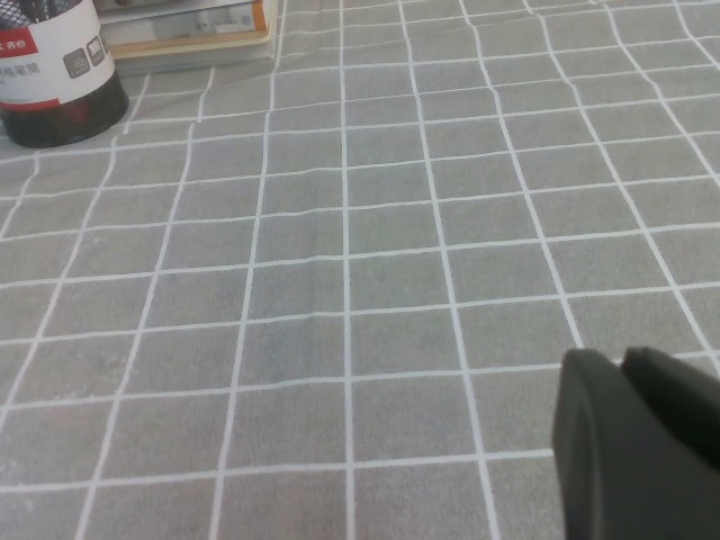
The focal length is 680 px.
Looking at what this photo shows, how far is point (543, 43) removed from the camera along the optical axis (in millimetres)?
486

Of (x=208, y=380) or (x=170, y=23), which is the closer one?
(x=208, y=380)

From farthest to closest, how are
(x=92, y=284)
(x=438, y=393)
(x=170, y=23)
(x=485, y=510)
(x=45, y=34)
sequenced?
(x=170, y=23)
(x=45, y=34)
(x=92, y=284)
(x=438, y=393)
(x=485, y=510)

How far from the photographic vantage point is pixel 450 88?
45.3 cm

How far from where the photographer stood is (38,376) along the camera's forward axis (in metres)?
0.30

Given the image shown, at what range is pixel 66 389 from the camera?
29.6 centimetres

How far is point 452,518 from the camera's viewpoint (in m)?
0.23

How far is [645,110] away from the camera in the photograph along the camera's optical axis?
0.41 m

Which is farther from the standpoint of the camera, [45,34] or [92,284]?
[45,34]

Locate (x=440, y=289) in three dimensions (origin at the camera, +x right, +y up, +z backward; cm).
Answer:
(4.2, -0.6, -31.7)

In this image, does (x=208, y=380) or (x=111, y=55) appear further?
(x=111, y=55)

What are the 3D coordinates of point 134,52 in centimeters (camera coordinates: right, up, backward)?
(-16.0, 16.7, -50.6)

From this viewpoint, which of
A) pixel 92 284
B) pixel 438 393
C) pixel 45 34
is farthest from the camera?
pixel 45 34

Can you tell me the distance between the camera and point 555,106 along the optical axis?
423 mm

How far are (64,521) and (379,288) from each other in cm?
16.1

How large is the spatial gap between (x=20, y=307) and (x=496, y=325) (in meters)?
0.23

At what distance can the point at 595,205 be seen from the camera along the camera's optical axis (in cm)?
35.0

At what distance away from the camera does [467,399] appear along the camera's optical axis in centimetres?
27.0

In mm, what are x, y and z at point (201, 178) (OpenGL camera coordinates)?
(-89, 59, -407)

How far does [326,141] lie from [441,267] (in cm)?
13.6

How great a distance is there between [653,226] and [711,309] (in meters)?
0.06

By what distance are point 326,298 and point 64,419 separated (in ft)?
0.40

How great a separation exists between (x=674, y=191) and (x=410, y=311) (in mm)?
156
